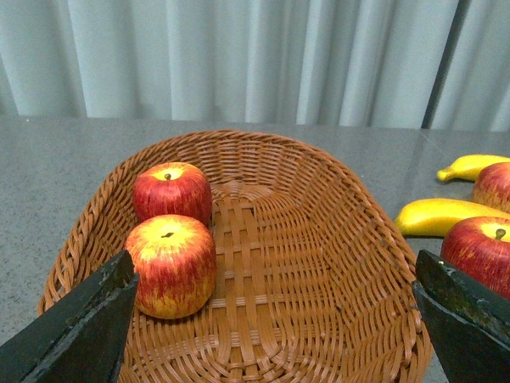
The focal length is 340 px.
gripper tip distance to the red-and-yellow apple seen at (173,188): 20 cm
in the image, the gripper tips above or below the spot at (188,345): above
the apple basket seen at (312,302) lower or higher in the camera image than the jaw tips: lower
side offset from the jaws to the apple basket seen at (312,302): 5 cm right
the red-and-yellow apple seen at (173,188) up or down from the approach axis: down
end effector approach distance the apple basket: 10 cm
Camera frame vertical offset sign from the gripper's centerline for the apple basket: down
